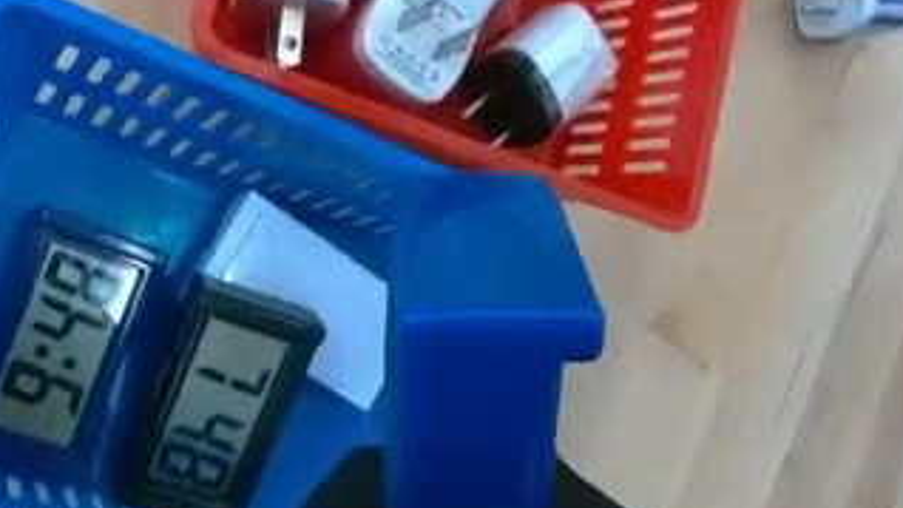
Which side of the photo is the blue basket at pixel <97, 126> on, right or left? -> Left.
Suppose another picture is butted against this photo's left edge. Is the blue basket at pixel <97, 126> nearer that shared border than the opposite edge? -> Yes.
